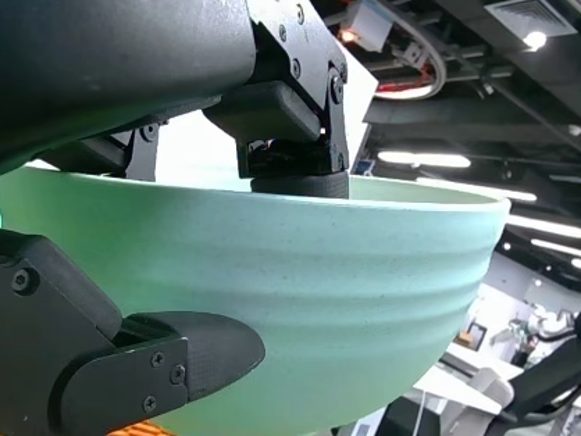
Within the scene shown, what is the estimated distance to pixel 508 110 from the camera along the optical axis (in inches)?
219.31

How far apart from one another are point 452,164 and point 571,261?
5.647 feet

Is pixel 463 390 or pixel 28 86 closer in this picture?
pixel 28 86

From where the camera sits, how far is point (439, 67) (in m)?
5.39

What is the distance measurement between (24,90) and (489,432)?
1.89 m

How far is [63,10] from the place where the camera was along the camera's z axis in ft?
0.26

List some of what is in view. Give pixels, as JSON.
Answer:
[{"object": "bowl", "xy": [344, 293]}]

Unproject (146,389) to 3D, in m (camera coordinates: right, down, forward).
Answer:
(-0.032, 0.038, 0.117)

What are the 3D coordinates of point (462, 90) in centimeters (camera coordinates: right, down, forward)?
(180.7, -134.2, 581.9)

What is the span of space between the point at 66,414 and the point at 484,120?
6.02 meters

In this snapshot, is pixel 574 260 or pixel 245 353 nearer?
pixel 245 353

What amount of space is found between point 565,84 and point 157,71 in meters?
5.32

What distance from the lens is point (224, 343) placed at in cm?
13.4

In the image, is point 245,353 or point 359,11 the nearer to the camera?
point 245,353

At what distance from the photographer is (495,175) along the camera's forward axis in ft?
20.86

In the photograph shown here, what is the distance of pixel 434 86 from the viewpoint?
18.722ft

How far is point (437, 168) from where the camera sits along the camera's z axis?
665.4cm

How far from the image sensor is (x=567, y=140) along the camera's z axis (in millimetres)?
5387
